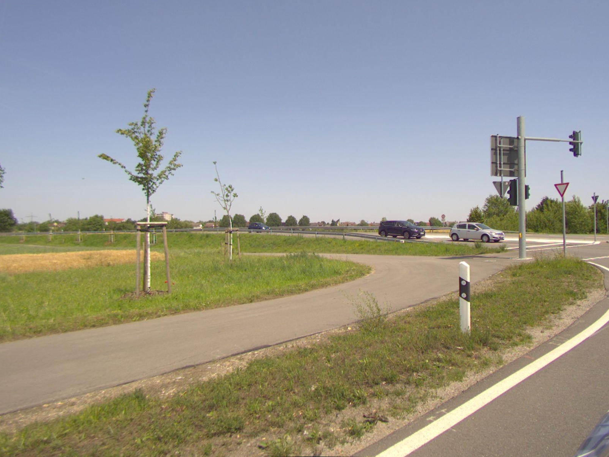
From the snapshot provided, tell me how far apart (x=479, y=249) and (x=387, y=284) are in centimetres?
1221

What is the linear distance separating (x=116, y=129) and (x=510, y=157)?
1571 centimetres

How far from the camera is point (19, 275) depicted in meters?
16.0

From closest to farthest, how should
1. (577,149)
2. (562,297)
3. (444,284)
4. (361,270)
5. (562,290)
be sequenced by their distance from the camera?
1. (562,297)
2. (562,290)
3. (444,284)
4. (361,270)
5. (577,149)

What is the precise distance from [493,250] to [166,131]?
1694cm

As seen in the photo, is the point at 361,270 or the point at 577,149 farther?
the point at 577,149

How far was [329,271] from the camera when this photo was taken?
43.3 ft

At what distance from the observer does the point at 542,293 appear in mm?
8057

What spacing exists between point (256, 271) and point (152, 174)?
503cm

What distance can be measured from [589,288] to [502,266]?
548cm

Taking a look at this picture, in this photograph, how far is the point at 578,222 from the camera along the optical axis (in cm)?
4920

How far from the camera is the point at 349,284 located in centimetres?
1104

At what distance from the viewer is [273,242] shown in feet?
127

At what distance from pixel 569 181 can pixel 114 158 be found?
14910 millimetres

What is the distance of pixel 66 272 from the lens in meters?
16.3

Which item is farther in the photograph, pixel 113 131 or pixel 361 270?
pixel 361 270

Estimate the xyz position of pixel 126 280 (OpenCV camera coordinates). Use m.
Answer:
(-6.39, 1.78, 13.82)

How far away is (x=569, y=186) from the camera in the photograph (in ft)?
44.4

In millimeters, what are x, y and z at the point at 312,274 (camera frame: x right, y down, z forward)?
(276, 1464, 12612)

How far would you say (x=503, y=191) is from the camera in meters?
16.4

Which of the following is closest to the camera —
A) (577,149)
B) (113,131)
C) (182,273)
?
(113,131)

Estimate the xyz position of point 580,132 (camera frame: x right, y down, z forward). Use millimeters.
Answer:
(14707, -4904, 19564)

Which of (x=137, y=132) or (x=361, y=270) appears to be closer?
(x=137, y=132)
